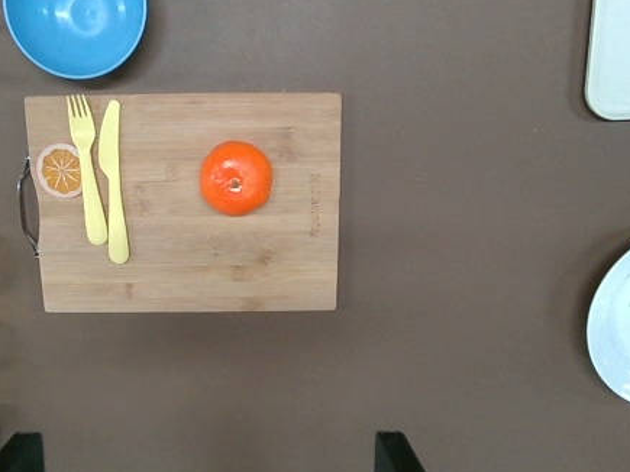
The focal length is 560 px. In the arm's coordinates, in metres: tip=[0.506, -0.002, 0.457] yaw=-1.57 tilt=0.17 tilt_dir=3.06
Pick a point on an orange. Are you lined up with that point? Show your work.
Orange: at (236, 174)
Where the gripper would land: (241, 191)
Gap right in the picture ≈ -0.004 m
Gap up in the picture ≈ 0.017 m
Picture right, in the arm's axes = (cos(yaw), sin(yaw)) = (cos(-1.57), sin(-1.57)) = (0.001, -1.000)
Picture up, in the arm's axes = (-sin(yaw), cos(yaw)) = (1.000, 0.001)
Move = gap right × picture right + gap up × picture up = -0.004 × (0.001, -1.000) + 0.017 × (1.000, 0.001) = (0.017, 0.004) m
Goal = tip + move = (0.506, -0.002) + (0.017, 0.004) = (0.523, 0.002) m
Length of the move = √(0.017² + 0.004²) = 0.017 m
Lined up (within 0.02 m)? 0.017 < 0.02, so yes
